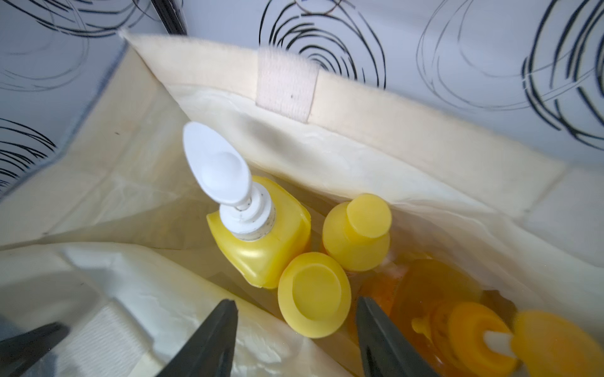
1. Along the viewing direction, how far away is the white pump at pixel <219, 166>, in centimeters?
9.9 cm.
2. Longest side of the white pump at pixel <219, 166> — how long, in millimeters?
76 mm.
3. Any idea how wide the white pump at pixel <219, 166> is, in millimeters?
22 mm.
